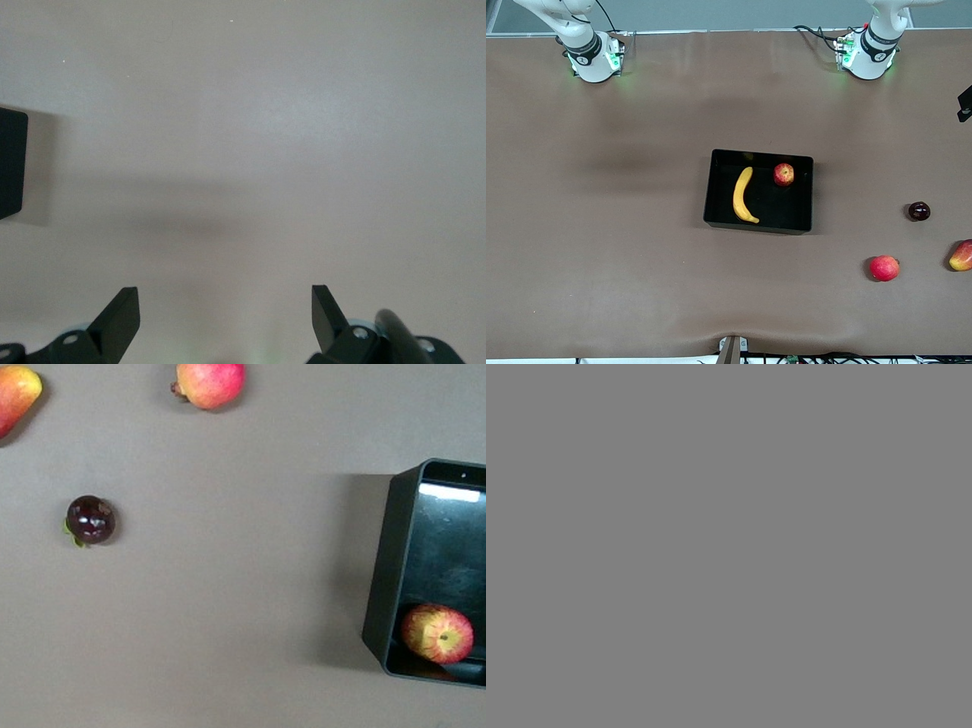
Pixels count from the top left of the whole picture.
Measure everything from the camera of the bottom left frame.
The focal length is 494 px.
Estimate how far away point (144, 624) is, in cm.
65.9
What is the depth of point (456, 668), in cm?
62.1
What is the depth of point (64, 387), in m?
0.626
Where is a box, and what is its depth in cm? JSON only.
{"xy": [389, 565], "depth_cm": 57.5}
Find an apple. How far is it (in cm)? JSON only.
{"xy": [435, 633], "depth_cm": 56.9}
